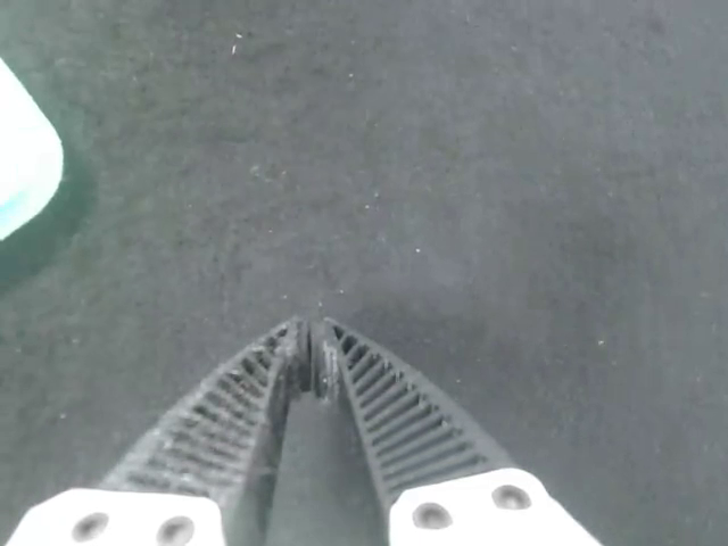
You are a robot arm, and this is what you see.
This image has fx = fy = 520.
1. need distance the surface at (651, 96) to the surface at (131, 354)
19.7 centimetres
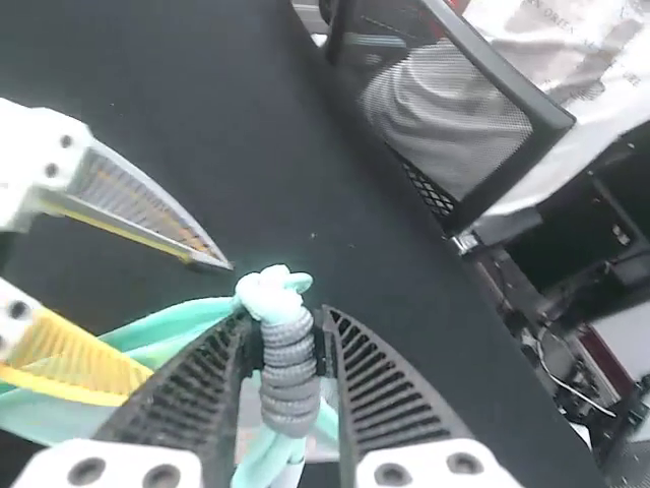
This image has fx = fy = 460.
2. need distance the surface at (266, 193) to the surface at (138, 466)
43.8 centimetres
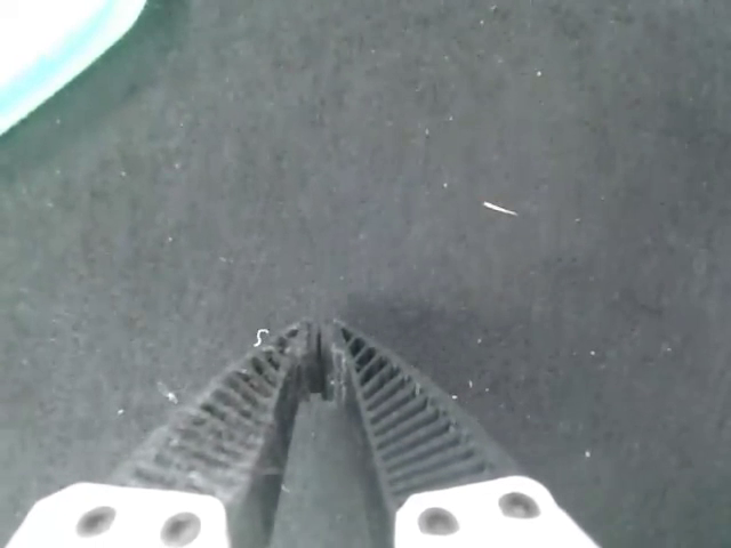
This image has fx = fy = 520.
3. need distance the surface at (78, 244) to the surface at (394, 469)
10.6 centimetres
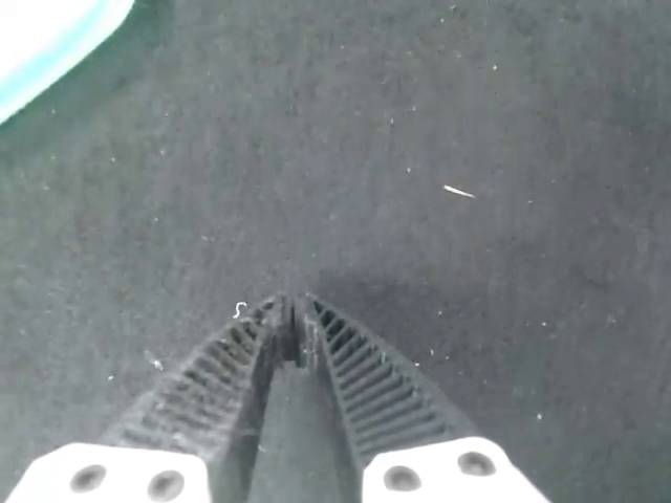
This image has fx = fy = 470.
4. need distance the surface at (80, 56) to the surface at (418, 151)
10.4 centimetres
